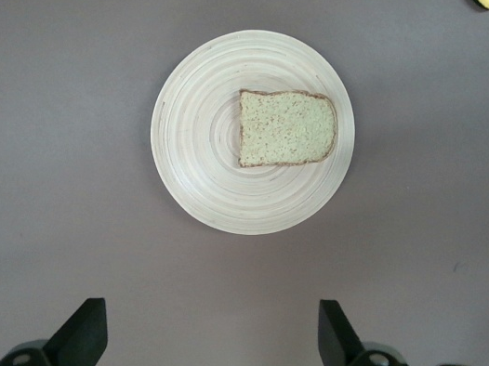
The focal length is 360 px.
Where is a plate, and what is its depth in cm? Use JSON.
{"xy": [233, 199], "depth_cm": 57.3}
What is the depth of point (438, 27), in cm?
54.6
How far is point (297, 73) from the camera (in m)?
0.53
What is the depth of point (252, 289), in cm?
62.8
